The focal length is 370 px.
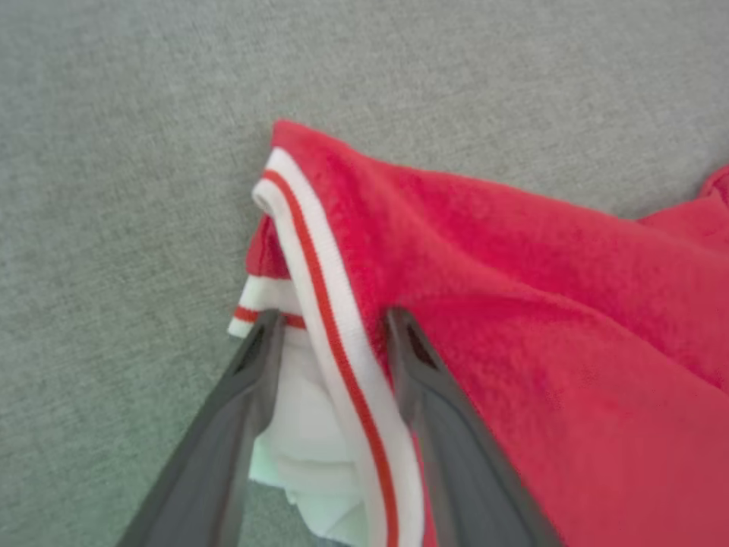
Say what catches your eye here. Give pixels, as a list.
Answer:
- garment [599,341]

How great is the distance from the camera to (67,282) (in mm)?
86

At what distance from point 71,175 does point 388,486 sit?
0.373ft

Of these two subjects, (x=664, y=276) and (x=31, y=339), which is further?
(x=664, y=276)

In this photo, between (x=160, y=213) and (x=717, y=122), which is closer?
(x=160, y=213)

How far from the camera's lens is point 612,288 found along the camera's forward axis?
0.390ft

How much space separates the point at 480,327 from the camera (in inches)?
4.27

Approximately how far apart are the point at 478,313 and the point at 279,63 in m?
0.10

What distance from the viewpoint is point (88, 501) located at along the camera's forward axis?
82 mm

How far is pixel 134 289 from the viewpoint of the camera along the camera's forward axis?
0.296 feet

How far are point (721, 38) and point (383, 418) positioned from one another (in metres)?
0.23

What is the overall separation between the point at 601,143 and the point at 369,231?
98 mm

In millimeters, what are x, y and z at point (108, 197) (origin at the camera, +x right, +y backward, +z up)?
(-68, -92, 20)

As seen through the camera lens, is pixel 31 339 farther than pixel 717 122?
No

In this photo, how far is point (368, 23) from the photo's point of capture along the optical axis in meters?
0.13

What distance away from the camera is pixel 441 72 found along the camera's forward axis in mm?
129

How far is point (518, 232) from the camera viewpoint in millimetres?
115

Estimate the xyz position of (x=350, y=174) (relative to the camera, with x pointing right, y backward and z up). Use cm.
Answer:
(-0.4, -10.4, 2.8)
